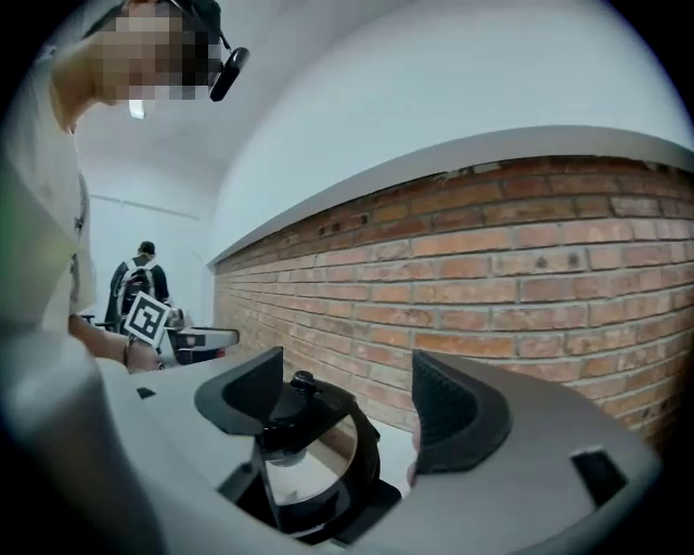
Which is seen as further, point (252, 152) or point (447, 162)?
point (252, 152)

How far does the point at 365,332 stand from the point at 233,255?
1575mm

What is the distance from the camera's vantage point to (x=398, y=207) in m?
0.432

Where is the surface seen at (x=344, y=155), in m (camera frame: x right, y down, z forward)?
(-0.010, -0.314, 0.384)

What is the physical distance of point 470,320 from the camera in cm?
29.8

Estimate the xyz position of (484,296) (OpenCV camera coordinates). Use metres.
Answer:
(0.287, 0.049, 0.286)

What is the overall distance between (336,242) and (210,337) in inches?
17.85

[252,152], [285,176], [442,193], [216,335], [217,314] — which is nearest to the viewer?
[216,335]

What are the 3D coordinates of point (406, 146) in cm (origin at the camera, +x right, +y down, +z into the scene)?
(12.0, -26.0, 27.8)

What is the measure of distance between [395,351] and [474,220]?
37.2 cm

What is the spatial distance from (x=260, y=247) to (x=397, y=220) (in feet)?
2.942

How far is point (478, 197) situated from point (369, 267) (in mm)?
336

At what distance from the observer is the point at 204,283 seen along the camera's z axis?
197.3cm

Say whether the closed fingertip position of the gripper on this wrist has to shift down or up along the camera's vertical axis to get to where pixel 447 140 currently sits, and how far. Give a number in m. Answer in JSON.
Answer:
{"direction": "up", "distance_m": 0.300}

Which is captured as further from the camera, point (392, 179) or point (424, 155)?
point (392, 179)

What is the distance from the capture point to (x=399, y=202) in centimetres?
43.2

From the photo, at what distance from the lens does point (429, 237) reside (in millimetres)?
373

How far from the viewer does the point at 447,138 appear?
226mm

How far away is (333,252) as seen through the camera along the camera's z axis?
0.570 metres

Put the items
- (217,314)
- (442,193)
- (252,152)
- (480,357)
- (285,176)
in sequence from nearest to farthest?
1. (480,357)
2. (442,193)
3. (285,176)
4. (252,152)
5. (217,314)

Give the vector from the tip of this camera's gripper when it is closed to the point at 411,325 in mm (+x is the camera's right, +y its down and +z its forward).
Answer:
(163, 76, 270)

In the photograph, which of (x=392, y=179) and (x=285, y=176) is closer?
(x=392, y=179)

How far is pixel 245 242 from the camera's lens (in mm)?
954

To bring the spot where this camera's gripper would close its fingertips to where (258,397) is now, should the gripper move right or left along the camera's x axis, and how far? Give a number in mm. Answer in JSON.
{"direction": "left", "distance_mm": 34}

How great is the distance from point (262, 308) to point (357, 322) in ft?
2.142

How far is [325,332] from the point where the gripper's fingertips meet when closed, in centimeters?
47.0

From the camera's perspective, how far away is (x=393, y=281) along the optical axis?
0.422m
